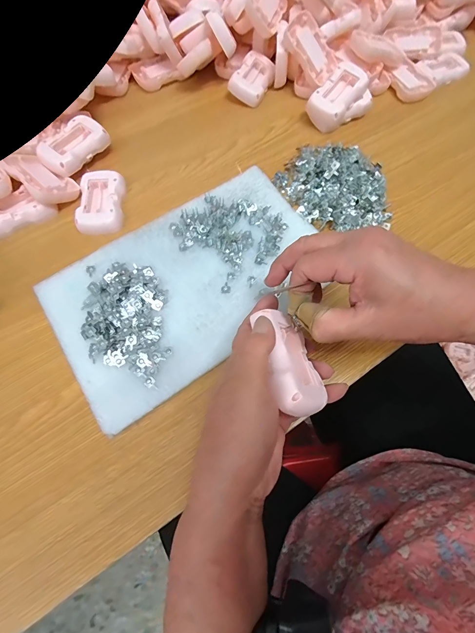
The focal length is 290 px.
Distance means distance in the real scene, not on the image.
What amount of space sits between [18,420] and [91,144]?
335 mm

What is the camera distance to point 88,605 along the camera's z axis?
33.25 inches

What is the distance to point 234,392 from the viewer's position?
180 millimetres

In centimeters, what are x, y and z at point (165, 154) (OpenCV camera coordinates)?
(-10.2, -22.8, 41.3)

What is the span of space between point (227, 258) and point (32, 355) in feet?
0.757

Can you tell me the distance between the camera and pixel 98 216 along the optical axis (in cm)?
34.5

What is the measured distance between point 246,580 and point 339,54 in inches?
25.54

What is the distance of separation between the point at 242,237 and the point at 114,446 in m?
0.254

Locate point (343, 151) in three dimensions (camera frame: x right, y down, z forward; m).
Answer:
(0.144, -0.225, 0.398)

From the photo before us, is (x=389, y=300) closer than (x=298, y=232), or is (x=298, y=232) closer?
(x=389, y=300)

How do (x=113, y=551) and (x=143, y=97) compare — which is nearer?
(x=113, y=551)

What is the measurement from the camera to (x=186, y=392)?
0.286m

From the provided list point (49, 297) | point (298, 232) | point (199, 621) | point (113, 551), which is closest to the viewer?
point (199, 621)

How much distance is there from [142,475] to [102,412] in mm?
68

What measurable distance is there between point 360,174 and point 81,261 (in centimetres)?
35.7

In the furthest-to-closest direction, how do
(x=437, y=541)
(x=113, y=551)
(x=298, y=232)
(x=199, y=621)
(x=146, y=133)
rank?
(x=146, y=133)
(x=298, y=232)
(x=113, y=551)
(x=437, y=541)
(x=199, y=621)

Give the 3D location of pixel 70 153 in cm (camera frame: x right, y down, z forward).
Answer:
(-20.9, -20.3, 36.5)

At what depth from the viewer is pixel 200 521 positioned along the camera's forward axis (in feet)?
0.560

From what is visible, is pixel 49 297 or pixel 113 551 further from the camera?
pixel 49 297

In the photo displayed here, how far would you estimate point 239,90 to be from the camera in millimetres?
437

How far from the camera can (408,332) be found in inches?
7.65

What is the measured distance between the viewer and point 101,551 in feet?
0.804

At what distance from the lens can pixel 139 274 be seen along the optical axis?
32.1 centimetres
